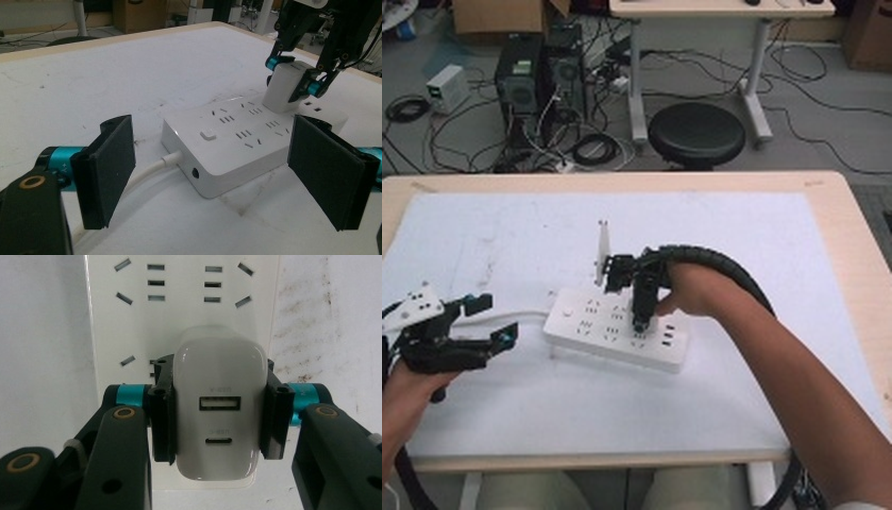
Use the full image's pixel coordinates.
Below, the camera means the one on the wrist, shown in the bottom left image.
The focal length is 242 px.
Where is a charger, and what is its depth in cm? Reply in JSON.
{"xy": [218, 416], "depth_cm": 6.9}
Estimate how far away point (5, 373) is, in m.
0.145
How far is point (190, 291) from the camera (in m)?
0.108
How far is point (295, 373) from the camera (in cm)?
15.3
